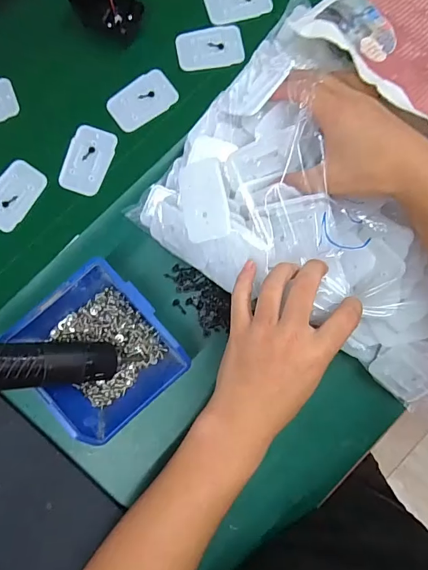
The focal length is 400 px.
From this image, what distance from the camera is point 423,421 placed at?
1120 millimetres

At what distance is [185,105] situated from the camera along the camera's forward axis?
1.377ft

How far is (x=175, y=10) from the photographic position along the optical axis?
0.430 m

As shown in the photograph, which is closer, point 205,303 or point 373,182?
point 373,182

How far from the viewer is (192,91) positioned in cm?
42.2

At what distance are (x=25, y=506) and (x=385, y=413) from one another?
34.9 cm

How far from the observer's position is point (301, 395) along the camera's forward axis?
0.300m

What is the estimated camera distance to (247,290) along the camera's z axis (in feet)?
1.079

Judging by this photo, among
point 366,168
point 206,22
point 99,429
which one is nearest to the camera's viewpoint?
point 366,168

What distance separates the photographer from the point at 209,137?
0.356 metres

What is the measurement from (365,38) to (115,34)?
9.98 inches

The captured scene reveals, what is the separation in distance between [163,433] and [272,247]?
0.204 metres

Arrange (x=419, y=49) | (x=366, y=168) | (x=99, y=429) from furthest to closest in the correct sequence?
(x=419, y=49), (x=99, y=429), (x=366, y=168)

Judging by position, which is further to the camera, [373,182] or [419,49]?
[419,49]

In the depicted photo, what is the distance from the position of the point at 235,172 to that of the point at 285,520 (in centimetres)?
32.5

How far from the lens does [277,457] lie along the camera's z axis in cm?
39.1

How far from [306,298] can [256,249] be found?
0.070 m

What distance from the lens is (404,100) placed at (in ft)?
1.095

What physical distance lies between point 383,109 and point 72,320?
1.065ft

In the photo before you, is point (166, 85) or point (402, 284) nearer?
point (402, 284)

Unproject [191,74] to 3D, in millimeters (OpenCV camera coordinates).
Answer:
(-24, -223, 425)

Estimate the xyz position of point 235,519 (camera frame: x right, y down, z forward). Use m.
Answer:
(0.020, 0.221, 0.376)

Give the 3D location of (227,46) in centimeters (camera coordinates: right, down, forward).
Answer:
(1.4, -25.5, 42.8)
